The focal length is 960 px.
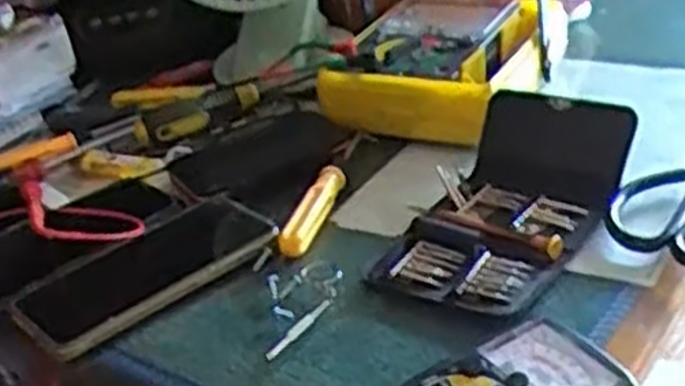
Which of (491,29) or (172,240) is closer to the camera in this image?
(172,240)

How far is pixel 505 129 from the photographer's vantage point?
2.152ft

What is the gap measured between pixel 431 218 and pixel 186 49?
0.304 meters

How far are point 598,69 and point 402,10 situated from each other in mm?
218

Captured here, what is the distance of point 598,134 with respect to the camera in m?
0.666

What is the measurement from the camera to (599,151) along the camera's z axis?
672 mm

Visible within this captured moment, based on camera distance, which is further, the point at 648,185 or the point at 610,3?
the point at 610,3

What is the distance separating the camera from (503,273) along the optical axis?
548 millimetres

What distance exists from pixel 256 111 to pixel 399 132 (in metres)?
0.119

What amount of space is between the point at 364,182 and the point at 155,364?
0.705 feet

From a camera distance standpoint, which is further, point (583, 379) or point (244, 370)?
point (244, 370)

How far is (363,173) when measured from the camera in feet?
2.250

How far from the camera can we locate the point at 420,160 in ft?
2.306

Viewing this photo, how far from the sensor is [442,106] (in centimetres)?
72.6

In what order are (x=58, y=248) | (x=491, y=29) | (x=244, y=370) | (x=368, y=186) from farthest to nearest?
(x=491, y=29)
(x=368, y=186)
(x=58, y=248)
(x=244, y=370)

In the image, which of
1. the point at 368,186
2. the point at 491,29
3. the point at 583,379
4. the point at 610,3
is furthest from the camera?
the point at 610,3

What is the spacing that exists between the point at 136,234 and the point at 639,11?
77.8 centimetres

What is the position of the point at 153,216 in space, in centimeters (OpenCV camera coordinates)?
(-12.5, 1.6, 64.1)

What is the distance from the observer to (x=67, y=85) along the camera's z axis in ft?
2.769

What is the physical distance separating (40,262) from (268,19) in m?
0.292

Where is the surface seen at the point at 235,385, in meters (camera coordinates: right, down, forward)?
(-0.057, 0.102, 0.512)

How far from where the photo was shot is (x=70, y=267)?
1.977ft

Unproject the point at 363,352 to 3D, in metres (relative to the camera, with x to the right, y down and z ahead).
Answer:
(0.011, 0.086, 0.518)
